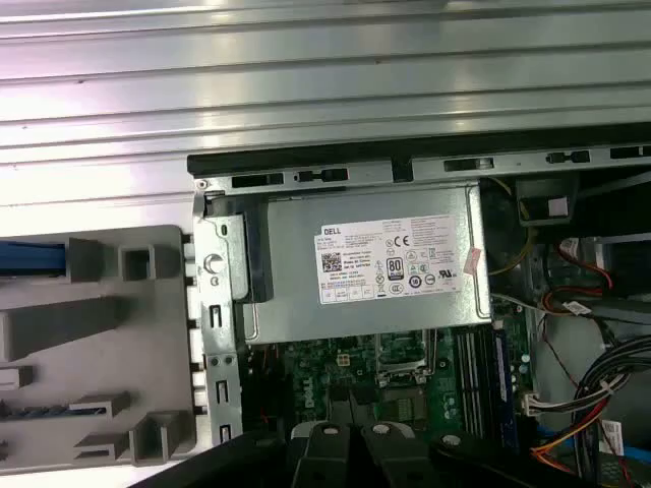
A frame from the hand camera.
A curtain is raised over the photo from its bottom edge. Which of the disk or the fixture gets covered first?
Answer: the fixture
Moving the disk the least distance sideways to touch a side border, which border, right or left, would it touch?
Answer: left
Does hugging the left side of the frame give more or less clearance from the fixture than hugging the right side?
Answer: less
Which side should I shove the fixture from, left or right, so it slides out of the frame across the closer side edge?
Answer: right
